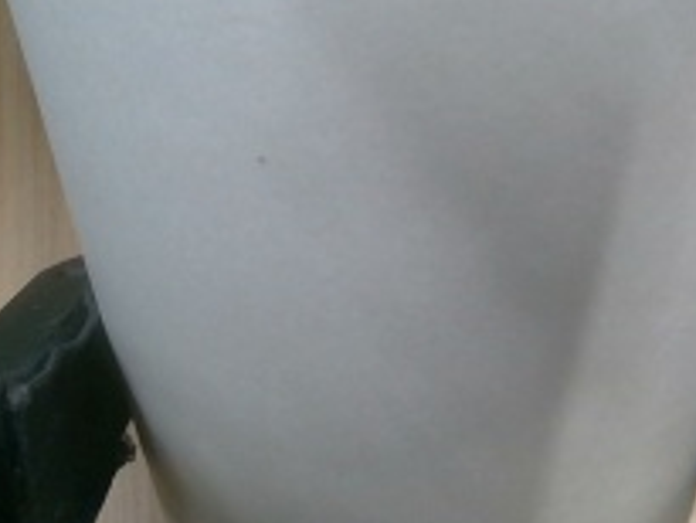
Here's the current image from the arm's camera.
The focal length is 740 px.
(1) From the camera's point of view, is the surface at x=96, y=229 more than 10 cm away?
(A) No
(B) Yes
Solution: (A)
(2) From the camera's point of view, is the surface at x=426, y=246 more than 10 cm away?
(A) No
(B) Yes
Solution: (A)
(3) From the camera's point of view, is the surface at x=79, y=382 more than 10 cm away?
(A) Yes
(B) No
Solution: (B)
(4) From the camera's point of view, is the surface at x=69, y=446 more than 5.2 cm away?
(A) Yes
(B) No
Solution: (A)
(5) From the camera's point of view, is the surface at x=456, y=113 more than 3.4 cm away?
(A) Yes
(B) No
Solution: (A)
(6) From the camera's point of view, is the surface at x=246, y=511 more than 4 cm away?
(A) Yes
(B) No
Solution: (A)
